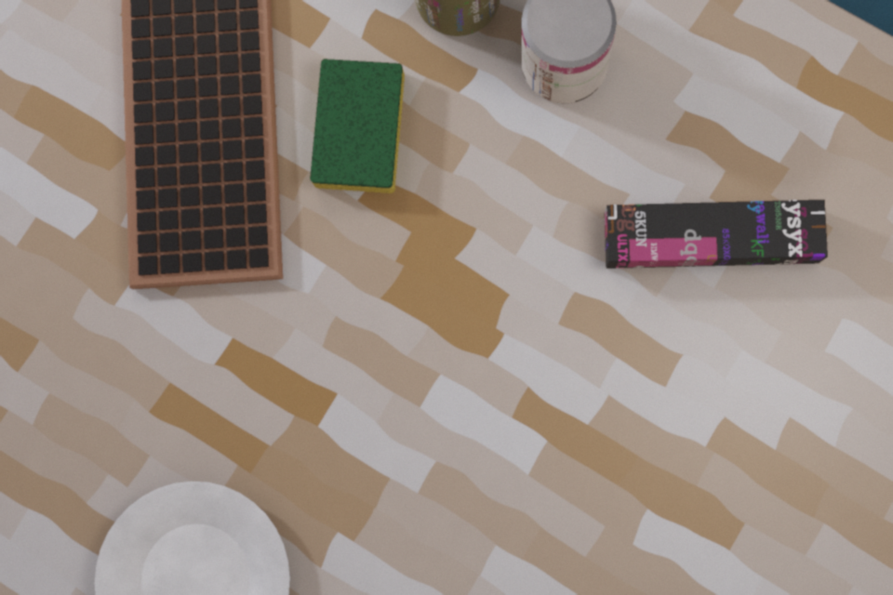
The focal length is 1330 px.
Prompt: How far are the box seen at (715, 233) and the can seen at (566, 46) from each other, in centimetres?
Response: Somewhere around 19.6cm.

Prompt: Estimate the camera's range to point (150, 99). Report lengths in centimetres.
Response: About 114.7cm.

Prompt: Point (332, 183) closer than 300cm to the lens? Return a boolean.
Response: true

